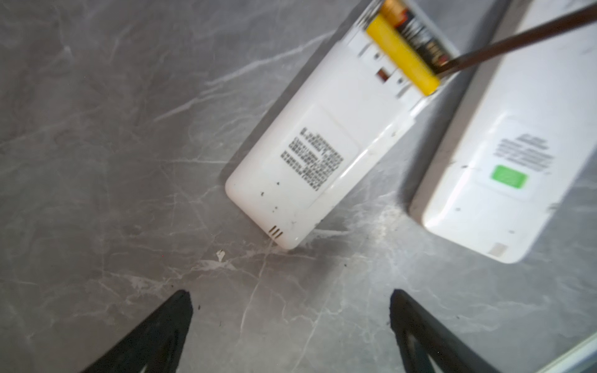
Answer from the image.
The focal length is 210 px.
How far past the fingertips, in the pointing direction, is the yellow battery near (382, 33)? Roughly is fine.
0.05 m
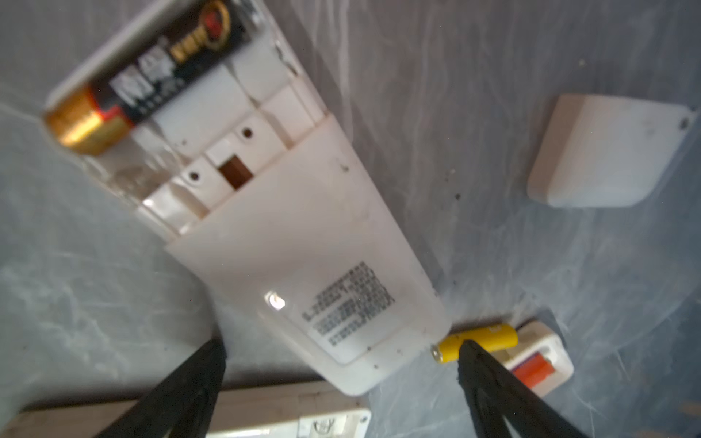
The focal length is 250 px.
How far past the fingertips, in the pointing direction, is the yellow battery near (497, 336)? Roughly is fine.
0.02 m
